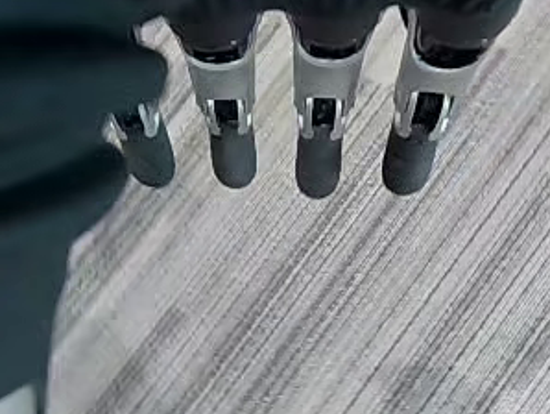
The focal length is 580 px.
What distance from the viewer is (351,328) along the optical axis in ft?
1.935

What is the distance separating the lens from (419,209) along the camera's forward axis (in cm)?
62.2

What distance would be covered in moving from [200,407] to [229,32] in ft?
1.661

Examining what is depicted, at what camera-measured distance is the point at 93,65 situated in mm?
60

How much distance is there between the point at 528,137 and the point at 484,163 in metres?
0.055

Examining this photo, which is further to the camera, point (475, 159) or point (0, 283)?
point (475, 159)

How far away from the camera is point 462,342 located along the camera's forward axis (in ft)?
1.913

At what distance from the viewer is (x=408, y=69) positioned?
137mm

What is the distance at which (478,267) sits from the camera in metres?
0.605

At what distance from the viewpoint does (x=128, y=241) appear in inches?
24.48

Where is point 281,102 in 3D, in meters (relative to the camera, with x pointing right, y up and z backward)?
(0.007, 0.108, -0.656)

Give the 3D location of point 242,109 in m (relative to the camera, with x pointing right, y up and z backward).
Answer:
(-0.009, 0.026, -0.171)

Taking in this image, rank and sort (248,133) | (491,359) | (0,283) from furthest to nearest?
(491,359), (248,133), (0,283)

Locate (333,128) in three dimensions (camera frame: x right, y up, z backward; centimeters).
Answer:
(1.7, 2.3, -18.3)

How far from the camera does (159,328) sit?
59.5 cm

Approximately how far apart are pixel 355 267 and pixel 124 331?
0.824ft

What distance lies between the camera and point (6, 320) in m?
0.062

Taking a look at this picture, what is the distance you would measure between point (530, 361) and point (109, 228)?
46.0 centimetres

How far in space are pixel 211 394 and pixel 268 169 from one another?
0.245 meters

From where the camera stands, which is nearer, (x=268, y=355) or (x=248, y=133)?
(x=248, y=133)

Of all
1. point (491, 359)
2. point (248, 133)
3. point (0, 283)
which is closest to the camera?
point (0, 283)

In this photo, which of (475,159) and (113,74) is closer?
(113,74)

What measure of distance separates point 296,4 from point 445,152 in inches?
22.68
